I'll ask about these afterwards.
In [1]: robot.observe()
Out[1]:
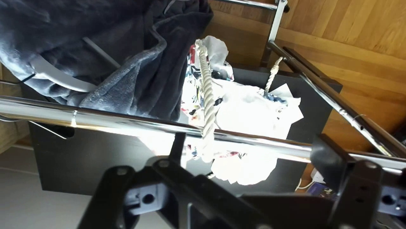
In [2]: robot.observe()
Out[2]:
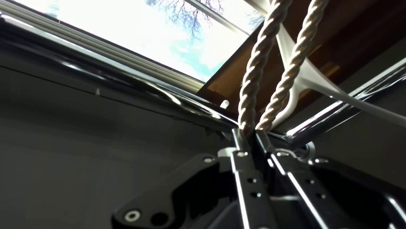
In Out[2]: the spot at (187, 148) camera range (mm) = 1341
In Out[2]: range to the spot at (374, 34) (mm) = 848
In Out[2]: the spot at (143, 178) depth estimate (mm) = 1128
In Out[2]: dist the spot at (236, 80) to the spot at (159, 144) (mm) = 564
